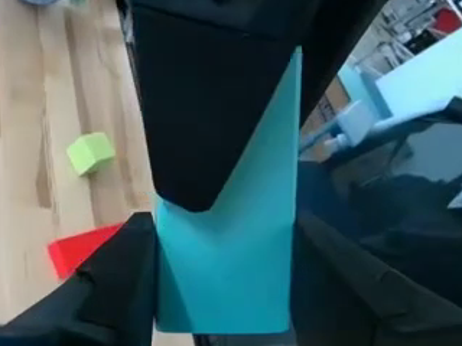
Looking at the yellow-green block at x=90, y=152, how wide is it? Reply in plain English.
Answer:
About 42 mm across.
How far would I have to move to get from the yellow-green block at x=90, y=152 to the red block at x=70, y=250 in a straight line? Reply in plain English.
Answer:
Straight line: 101 mm.
